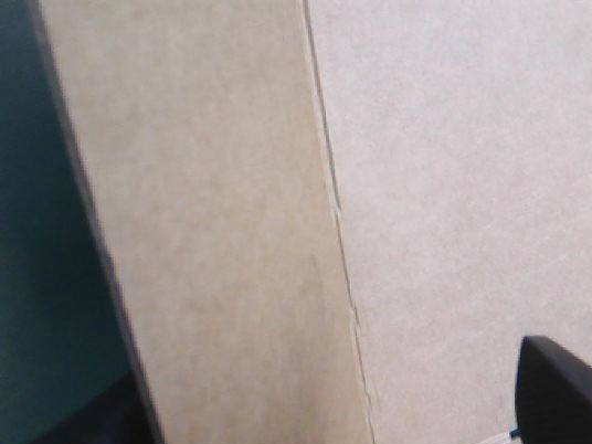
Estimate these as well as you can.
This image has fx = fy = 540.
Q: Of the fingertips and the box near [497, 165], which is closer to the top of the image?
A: The box near [497, 165] is nearer the top of the image than the fingertips.
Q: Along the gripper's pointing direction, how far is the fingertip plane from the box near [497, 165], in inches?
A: Around 3.5 in forward.
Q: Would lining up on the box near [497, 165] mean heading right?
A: Yes.
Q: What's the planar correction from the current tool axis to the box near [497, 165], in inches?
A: It's 2.0 in right and 1.1 in up in the gripper's frame.
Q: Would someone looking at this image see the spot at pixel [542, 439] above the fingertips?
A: No.
